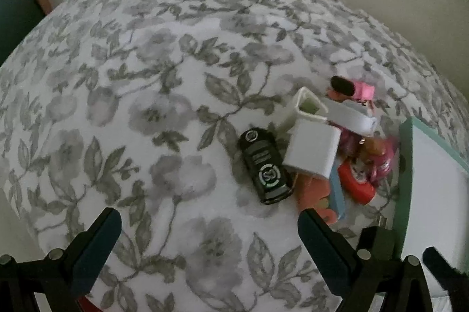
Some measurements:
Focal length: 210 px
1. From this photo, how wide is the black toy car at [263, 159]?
1.3 inches.
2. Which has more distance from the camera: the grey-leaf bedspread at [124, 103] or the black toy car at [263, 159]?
The grey-leaf bedspread.
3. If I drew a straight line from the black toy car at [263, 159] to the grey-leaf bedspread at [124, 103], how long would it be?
6.9 inches.
